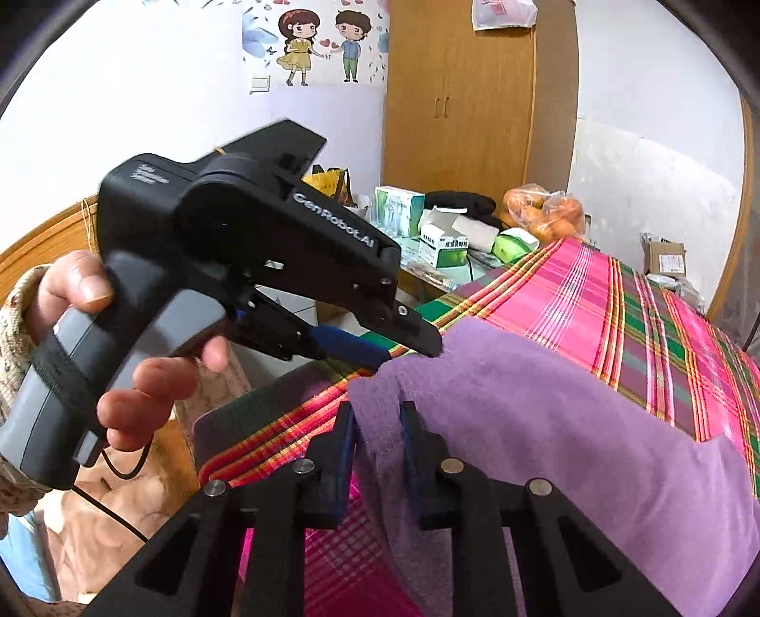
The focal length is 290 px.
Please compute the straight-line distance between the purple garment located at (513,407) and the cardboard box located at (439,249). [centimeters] 50.8 centimeters
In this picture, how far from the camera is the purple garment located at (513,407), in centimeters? 14.5 centimeters
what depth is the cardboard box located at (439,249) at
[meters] 0.599 meters
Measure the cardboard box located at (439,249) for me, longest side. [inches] 4.4 inches
